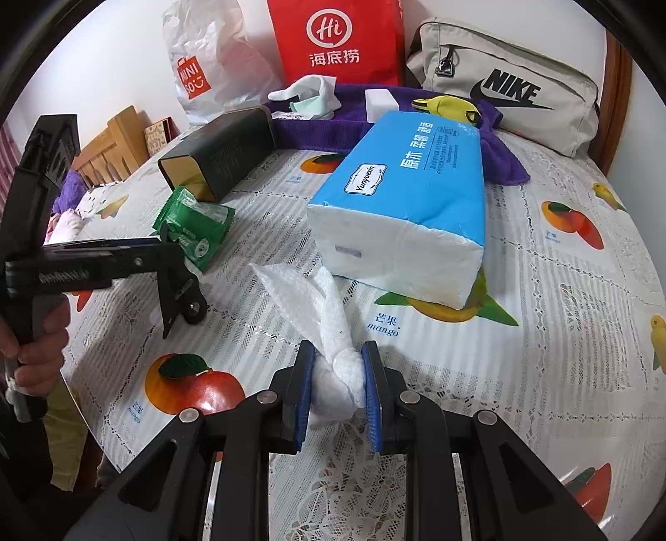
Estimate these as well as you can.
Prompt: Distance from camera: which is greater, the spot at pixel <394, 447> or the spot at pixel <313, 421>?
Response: spot at pixel <313, 421>

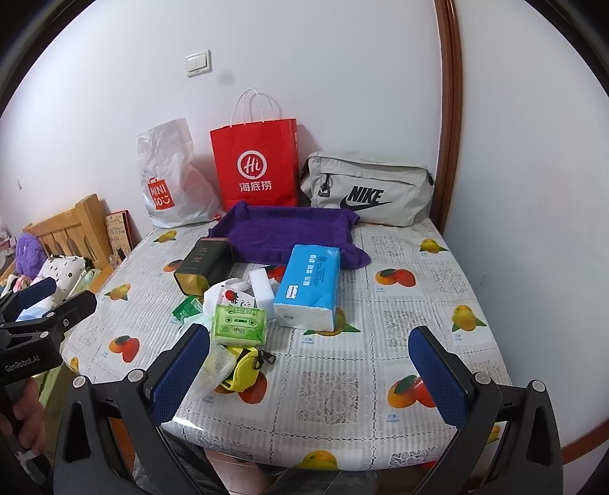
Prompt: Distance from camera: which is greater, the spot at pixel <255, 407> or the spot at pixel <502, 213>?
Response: spot at pixel <502, 213>

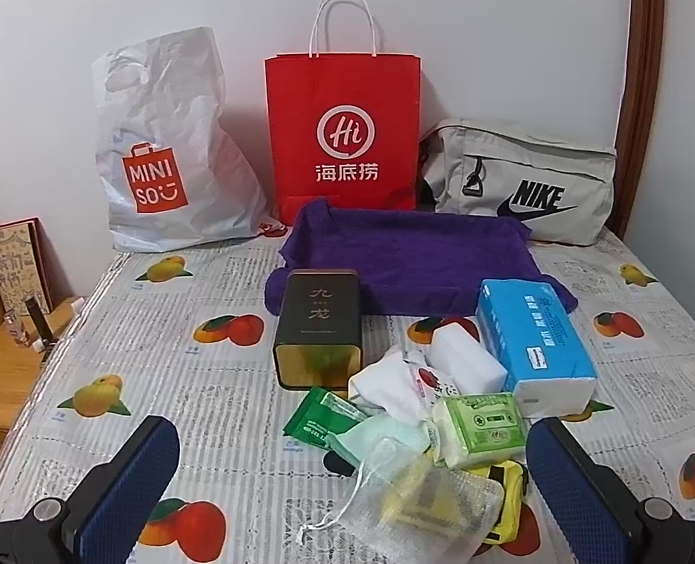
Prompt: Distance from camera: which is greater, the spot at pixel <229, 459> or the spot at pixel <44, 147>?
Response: spot at pixel <44, 147>

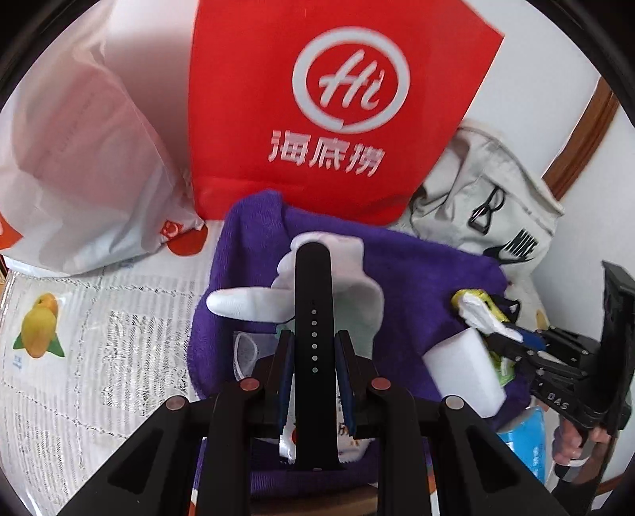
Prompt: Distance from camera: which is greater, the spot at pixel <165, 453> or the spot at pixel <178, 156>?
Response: spot at pixel <178, 156>

